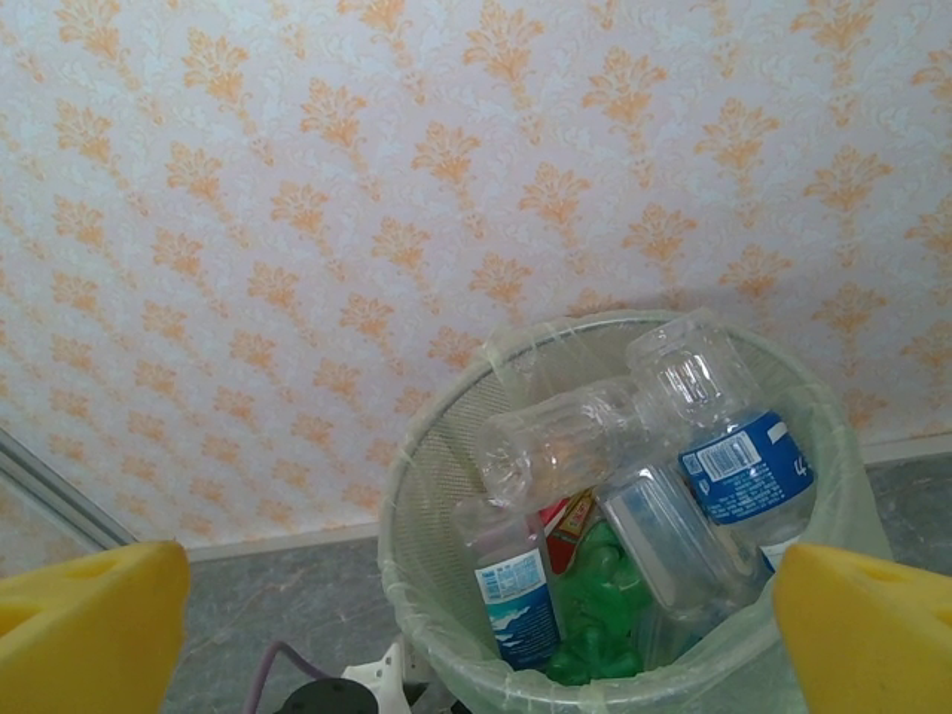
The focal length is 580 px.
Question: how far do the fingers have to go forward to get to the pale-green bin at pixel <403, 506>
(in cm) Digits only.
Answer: 21.9

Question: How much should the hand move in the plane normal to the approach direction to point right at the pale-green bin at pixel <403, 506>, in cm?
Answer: left 5.0 and down 17.6

